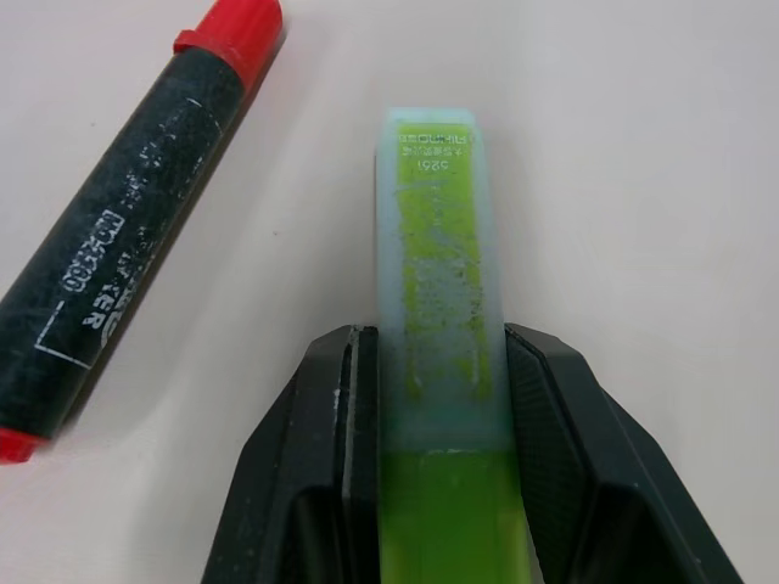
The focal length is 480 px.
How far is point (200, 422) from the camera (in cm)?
9.2
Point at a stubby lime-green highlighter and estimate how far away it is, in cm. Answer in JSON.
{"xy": [436, 305], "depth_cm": 8.8}
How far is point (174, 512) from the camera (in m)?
0.086
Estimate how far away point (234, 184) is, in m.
0.114
